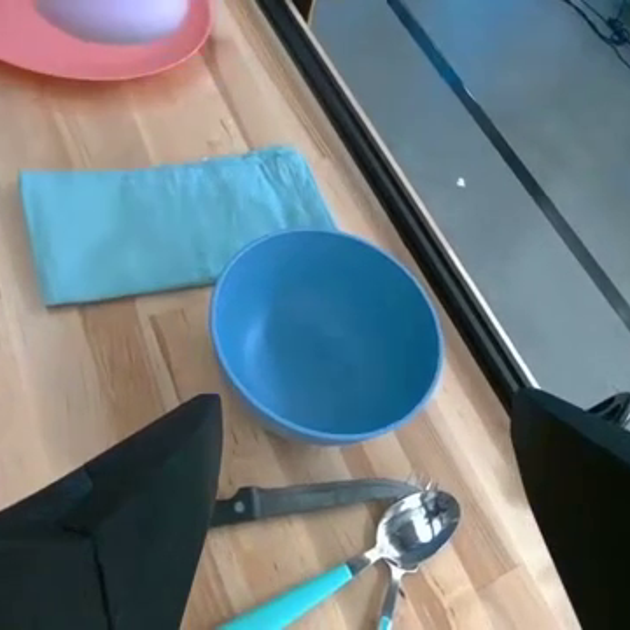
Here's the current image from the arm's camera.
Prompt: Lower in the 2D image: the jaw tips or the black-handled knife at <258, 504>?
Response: the black-handled knife at <258, 504>

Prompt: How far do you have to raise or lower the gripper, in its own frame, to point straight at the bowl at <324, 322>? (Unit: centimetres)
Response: down: 9.5

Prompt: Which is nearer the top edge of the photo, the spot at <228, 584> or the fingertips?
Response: the fingertips

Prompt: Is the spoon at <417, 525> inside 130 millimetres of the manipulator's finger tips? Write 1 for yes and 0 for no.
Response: 0

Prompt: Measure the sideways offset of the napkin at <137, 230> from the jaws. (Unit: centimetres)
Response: left: 14.5

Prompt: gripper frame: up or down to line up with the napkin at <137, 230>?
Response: down

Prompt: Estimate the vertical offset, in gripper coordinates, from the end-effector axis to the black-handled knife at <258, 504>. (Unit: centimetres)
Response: down: 17.2

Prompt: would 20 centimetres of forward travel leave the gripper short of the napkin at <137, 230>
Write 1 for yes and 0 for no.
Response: 1

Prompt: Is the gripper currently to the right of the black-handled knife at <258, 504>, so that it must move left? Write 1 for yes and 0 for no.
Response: 1

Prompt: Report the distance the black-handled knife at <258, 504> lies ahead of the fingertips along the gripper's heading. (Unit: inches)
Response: 7.3

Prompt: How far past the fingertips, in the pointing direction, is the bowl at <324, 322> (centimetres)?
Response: 28.9

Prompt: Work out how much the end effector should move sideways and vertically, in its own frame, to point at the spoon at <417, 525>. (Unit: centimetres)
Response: right: 5.4; down: 19.3

